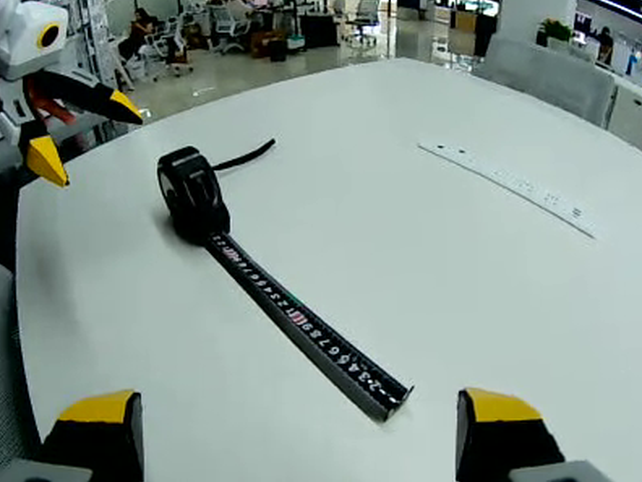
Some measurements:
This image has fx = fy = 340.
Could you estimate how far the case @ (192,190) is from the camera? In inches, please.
Approximately 12.0 in.

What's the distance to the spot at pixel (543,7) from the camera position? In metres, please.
Approximately 3.215 m.

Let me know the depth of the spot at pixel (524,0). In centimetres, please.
Approximately 337.6 cm.

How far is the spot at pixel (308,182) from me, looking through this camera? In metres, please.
Approximately 0.422 m.

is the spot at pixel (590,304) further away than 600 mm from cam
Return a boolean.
False

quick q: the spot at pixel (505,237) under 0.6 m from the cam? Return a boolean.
True

